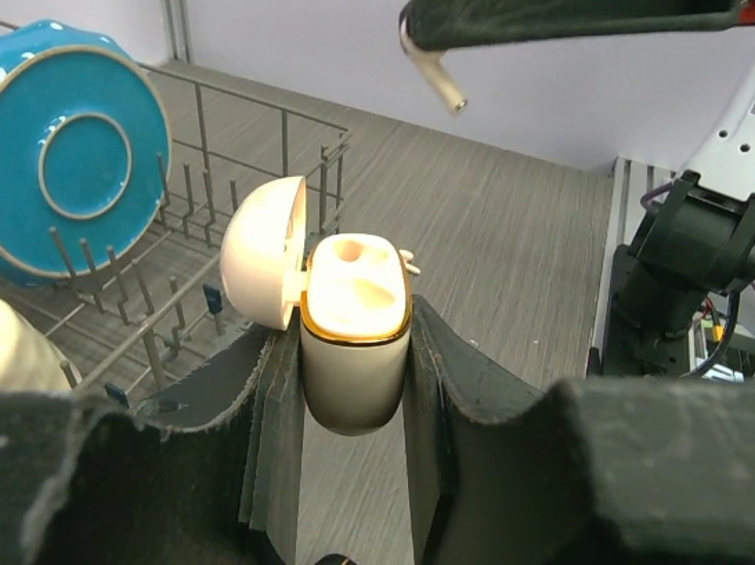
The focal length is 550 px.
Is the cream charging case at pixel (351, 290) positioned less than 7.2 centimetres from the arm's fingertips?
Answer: yep
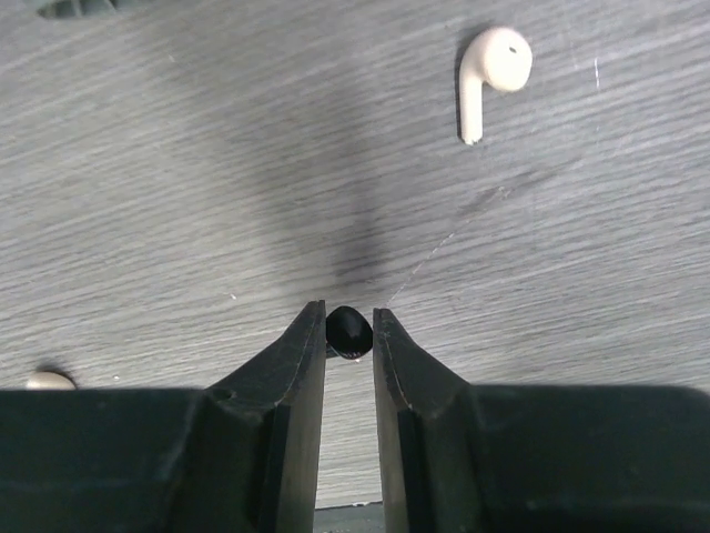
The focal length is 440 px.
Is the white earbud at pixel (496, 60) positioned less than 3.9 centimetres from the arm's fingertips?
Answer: nope
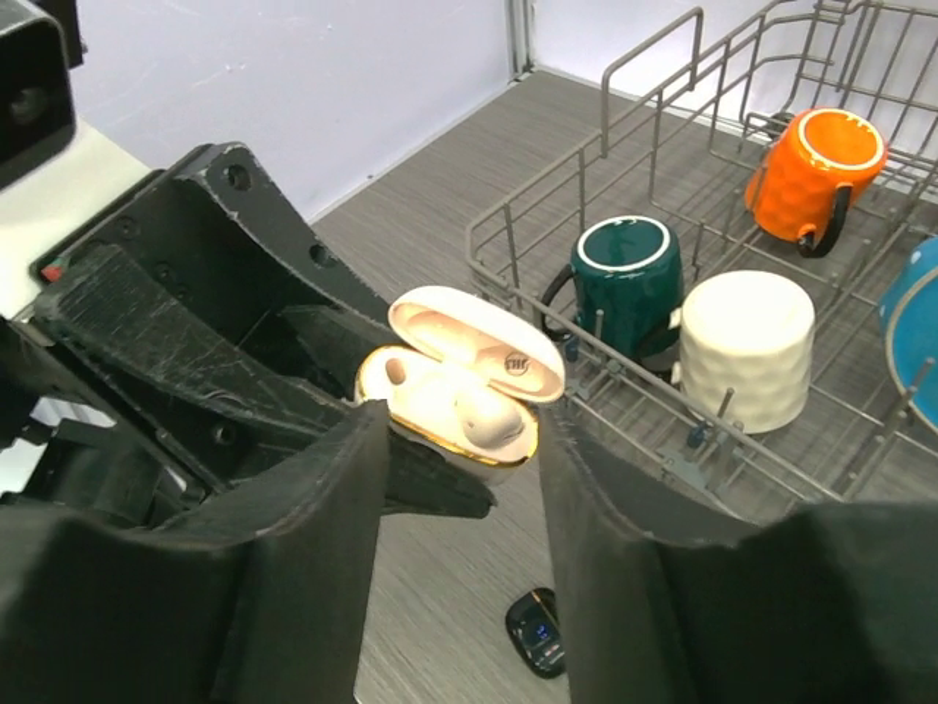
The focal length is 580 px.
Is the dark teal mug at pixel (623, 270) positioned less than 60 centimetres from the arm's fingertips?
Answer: yep
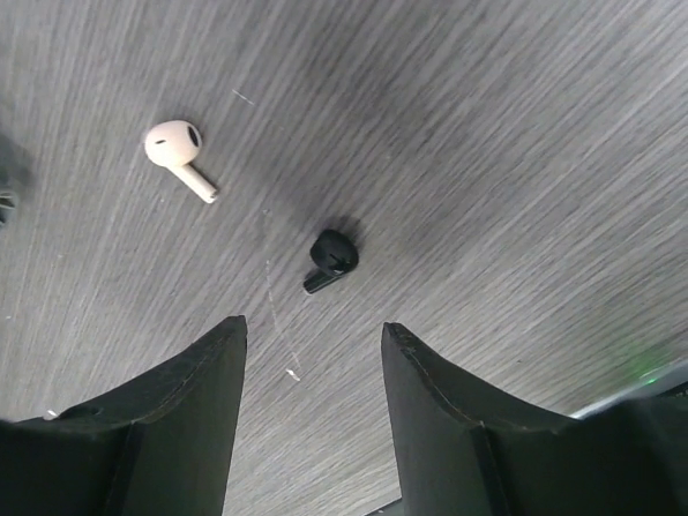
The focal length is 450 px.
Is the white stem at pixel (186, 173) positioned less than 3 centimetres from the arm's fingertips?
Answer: nope
